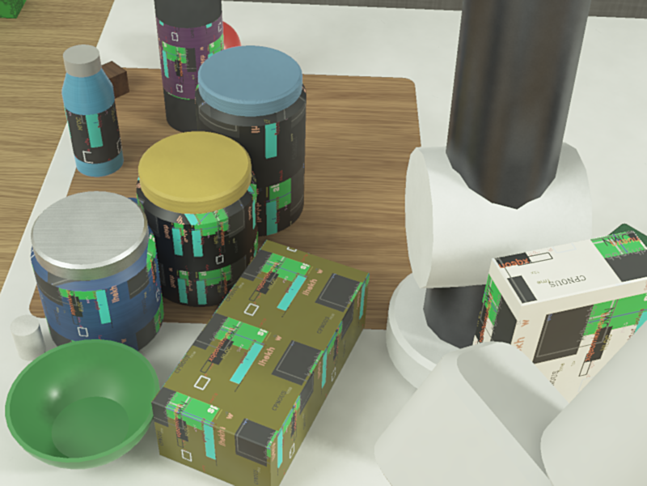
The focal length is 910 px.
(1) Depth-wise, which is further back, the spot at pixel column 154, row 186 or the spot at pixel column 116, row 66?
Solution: the spot at pixel column 116, row 66
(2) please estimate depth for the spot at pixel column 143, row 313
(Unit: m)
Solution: 0.659 meters
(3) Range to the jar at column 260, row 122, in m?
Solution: 0.693 meters
